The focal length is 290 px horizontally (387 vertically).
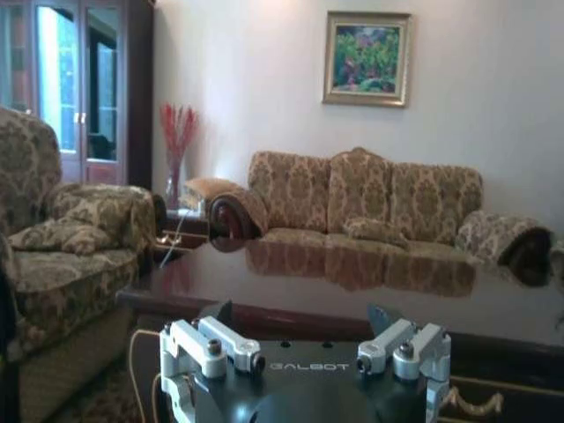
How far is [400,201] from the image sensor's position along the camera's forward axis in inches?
97.98

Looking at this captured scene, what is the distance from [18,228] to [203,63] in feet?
6.588

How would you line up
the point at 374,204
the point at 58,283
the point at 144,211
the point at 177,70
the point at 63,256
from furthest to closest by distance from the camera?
the point at 177,70
the point at 374,204
the point at 144,211
the point at 63,256
the point at 58,283

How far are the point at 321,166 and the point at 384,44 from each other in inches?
43.18

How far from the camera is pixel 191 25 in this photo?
2940mm

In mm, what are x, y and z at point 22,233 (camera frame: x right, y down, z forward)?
(-1243, 74, 1352)

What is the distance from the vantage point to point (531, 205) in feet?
8.751

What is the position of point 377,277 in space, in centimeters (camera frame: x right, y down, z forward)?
(37.7, 19.6, 117.3)

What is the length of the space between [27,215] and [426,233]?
2.698m

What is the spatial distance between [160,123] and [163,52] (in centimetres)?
55.3

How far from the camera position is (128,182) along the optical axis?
269.5 centimetres

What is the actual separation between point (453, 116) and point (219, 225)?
2.289m

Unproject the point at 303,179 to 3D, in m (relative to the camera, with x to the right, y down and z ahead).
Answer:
(0.164, -0.231, 2.600)

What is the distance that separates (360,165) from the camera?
2.571 meters

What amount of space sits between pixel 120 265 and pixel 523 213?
3.250m

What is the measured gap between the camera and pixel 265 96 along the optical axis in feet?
9.532

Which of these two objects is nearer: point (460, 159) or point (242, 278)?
point (242, 278)

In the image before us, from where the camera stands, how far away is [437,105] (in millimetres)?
2724

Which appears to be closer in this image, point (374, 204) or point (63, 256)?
point (63, 256)

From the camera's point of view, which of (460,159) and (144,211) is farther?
(460,159)

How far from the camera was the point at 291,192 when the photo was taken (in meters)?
2.594

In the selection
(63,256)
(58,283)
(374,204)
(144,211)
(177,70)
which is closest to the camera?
(58,283)

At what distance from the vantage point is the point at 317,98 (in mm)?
2851
